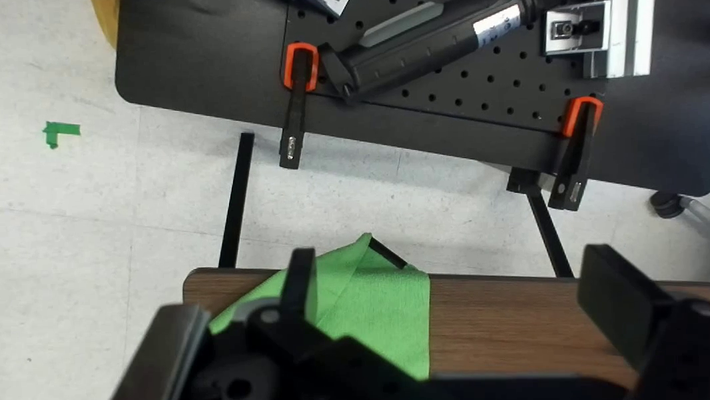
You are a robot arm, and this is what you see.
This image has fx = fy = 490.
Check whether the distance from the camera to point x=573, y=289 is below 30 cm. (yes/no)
no
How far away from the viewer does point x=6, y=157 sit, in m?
1.097 m
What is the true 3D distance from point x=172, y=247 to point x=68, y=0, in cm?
56.1 cm
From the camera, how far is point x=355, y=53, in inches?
16.8 in
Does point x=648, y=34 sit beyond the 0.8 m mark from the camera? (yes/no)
no
